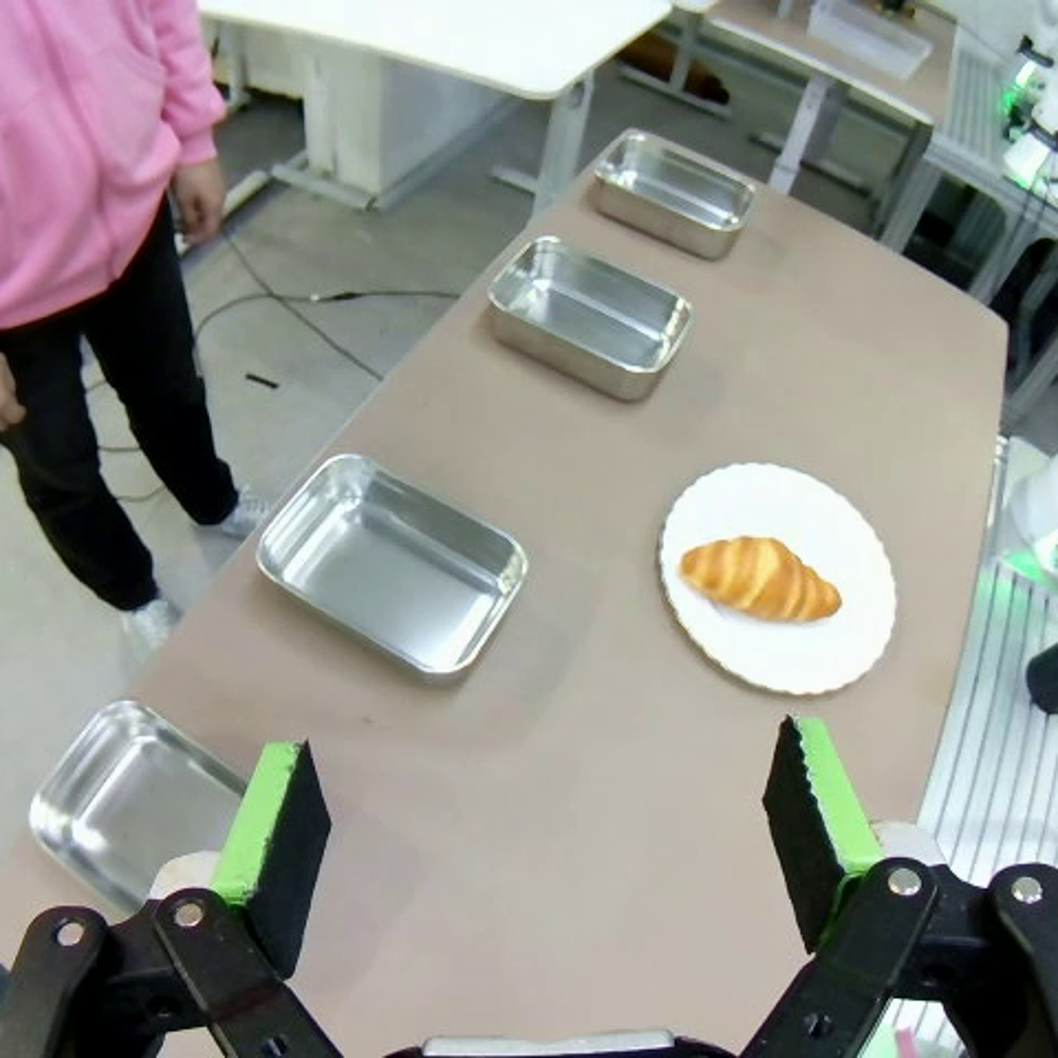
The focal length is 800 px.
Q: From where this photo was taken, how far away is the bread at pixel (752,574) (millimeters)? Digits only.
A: 625
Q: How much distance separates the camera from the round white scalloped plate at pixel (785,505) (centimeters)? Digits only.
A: 69.9
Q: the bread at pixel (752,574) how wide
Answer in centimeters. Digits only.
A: 6.6
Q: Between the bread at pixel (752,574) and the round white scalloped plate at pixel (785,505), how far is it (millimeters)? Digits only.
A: 112
